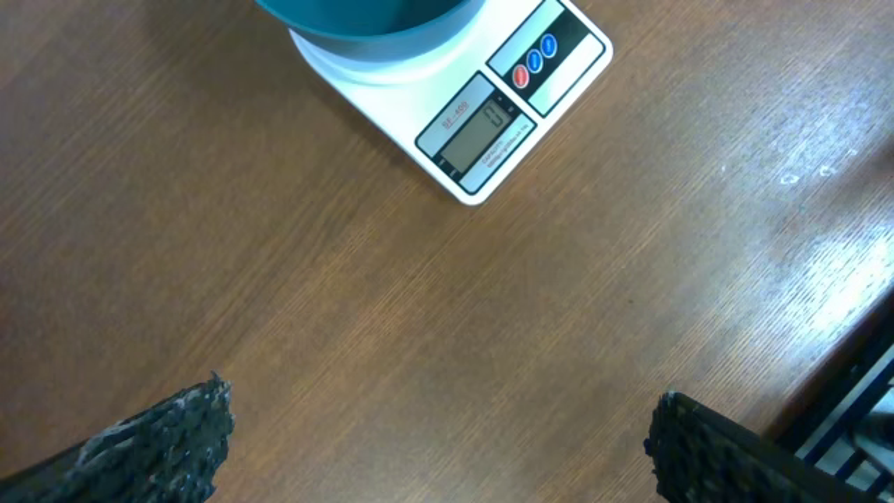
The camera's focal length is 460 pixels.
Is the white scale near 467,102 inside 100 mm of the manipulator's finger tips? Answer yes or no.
No

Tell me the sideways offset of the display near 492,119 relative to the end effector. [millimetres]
30 right

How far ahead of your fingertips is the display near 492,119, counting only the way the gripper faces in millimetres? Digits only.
248

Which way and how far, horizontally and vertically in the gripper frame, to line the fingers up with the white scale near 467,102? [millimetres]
13 right, 28 up

